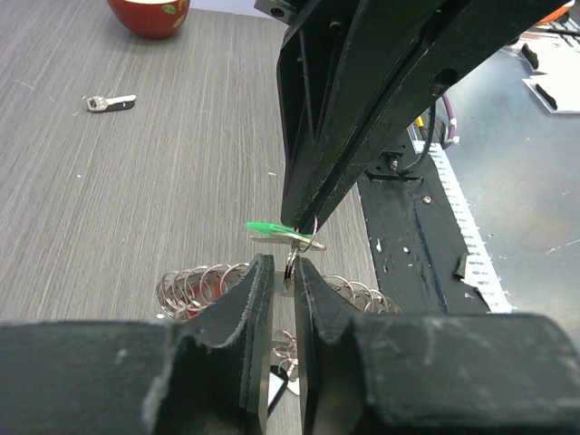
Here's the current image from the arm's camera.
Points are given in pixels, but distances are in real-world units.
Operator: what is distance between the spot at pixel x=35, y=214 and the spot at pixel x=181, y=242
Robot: Approx. 5.2 inches.
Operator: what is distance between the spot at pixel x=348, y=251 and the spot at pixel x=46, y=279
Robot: Approx. 10.3 inches.
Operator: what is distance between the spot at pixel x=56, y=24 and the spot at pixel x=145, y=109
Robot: Approx. 8.7 inches.
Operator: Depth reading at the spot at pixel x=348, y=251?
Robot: Approx. 13.6 inches.
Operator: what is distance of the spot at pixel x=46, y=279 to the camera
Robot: Approx. 11.2 inches.
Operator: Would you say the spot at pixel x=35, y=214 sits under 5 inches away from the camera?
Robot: No.
